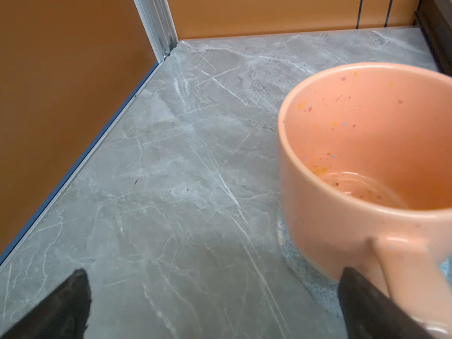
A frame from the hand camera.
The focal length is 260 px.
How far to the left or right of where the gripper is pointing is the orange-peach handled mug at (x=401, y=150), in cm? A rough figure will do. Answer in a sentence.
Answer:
To be in line with the orange-peach handled mug at (x=401, y=150), the fingertips should slide 12 centimeters to the right.
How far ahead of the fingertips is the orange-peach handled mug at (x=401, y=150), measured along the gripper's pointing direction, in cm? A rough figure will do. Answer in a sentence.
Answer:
Counting only the direction the gripper points, the orange-peach handled mug at (x=401, y=150) is ahead of the jaw tips by 8 centimeters.
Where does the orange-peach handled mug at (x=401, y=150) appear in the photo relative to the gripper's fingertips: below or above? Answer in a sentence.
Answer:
In the photo, the orange-peach handled mug at (x=401, y=150) is above the gripper's fingertips.
